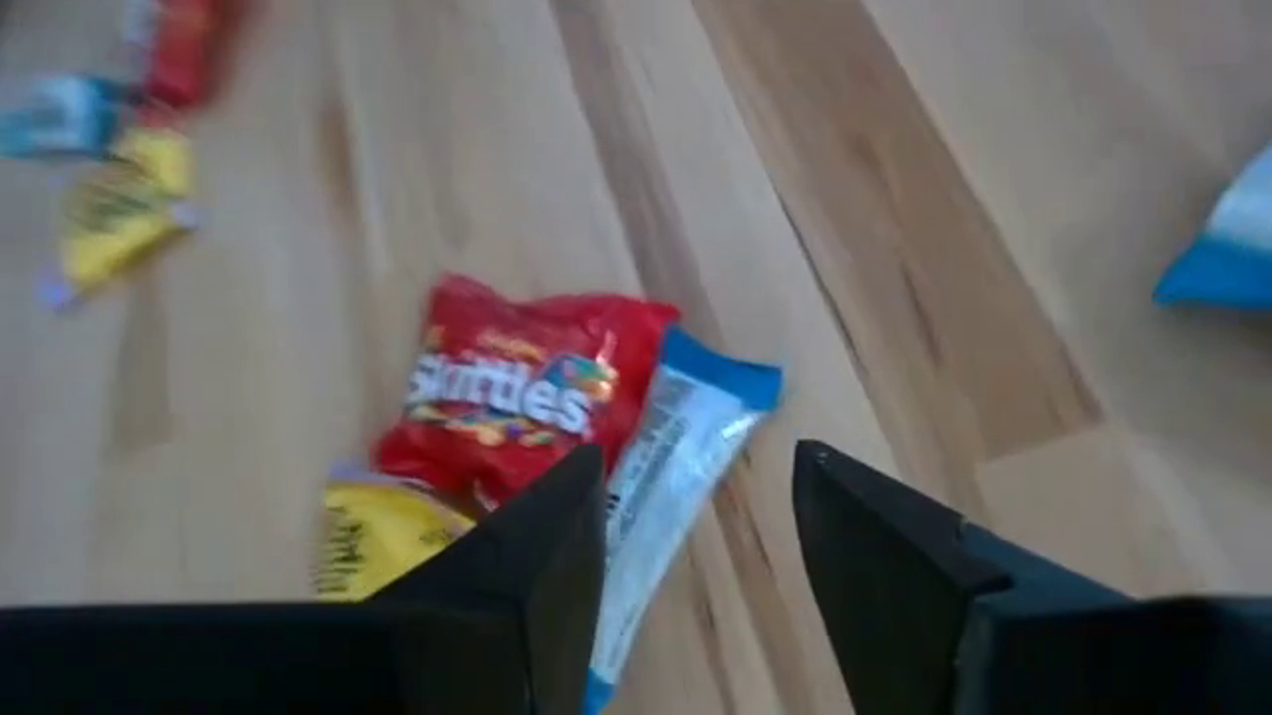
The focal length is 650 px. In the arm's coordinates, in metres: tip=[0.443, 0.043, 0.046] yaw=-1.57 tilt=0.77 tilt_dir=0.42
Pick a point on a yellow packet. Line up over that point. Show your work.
Yellow packet: pixel (390, 539)
Going straight down, the gripper lands at: (772, 500)
Offset right in the image ~ -0.087 m
Offset up in the image ~ -0.009 m
Image right, in the arm's axes = (cos(yaw), sin(yaw)) = (cos(-1.57), sin(-1.57)) = (0.001, -1.000)
Image up, in the arm's axes = (-sin(yaw), cos(yaw)) = (1.000, 0.001)
Move = offset right * image right + offset up * image up = -0.087 * (0.001, -1.000) + (-0.009) * (1.000, 0.001) = (-0.009, 0.087) m
New position = tip + move = (0.443, 0.043) + (-0.009, 0.087) = (0.434, 0.130) m
Length of the move = sqrt((-0.009)**2 + 0.087**2) = 0.087 m
Lined up before moving (within 0.02 m)? 0.087 >= 0.02, so no
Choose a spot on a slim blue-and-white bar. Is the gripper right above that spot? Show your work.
Slim blue-and-white bar: pixel (666, 463)
Going straight down, the gripper lands at: (772, 500)
Offset right in the image ~ -0.018 m
Offset up in the image ~ 0.007 m
Image right, in the arm's axes = (cos(yaw), sin(yaw)) = (cos(-1.57), sin(-1.57)) = (0.001, -1.000)
Image up, in the arm's axes = (-sin(yaw), cos(yaw)) = (1.000, 0.001)
Move = offset right * image right + offset up * image up = -0.018 * (0.001, -1.000) + 0.007 * (1.000, 0.001) = (0.007, 0.018) m
New position = tip + move = (0.443, 0.043) + (0.007, 0.018) = (0.450, 0.061) m
Length of the move = sqrt(0.007**2 + 0.018**2) = 0.019 m
Lined up (within 0.02 m)? 0.019 < 0.02, so yes
